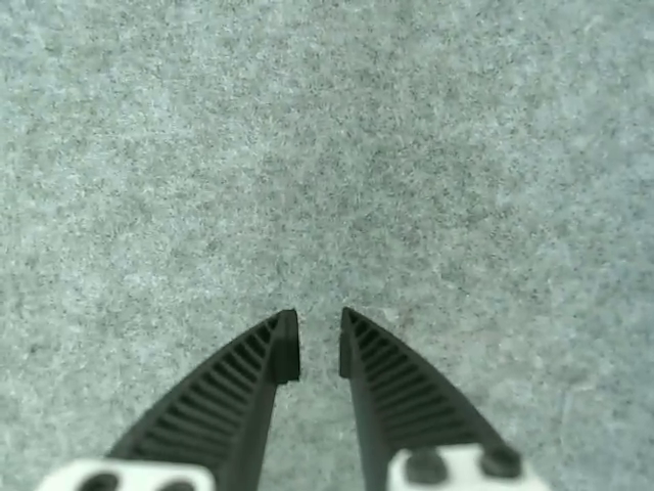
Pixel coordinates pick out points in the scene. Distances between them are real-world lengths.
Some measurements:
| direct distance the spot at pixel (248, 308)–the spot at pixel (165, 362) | 1.6 inches |
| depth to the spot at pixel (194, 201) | 7.5 inches |
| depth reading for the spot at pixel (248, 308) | 7.5 inches |
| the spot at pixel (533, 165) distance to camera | 8.2 inches |
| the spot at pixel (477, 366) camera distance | 7.9 inches |
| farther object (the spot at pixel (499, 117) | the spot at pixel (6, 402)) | The spot at pixel (499, 117) |
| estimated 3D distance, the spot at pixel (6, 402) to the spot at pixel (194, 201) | 4.2 inches |
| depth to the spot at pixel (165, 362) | 7.4 inches |
